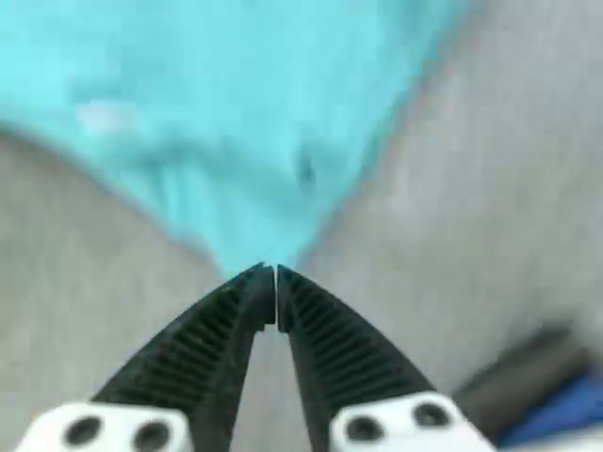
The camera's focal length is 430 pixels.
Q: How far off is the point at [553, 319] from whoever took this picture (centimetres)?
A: 22.6 centimetres
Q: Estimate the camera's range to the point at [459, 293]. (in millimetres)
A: 216 millimetres
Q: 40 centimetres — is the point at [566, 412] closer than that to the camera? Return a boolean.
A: true
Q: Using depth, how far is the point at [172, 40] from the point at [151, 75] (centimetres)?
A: 1.6 centimetres
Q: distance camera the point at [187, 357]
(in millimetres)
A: 93 millimetres
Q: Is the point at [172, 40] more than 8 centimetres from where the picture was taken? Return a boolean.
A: true
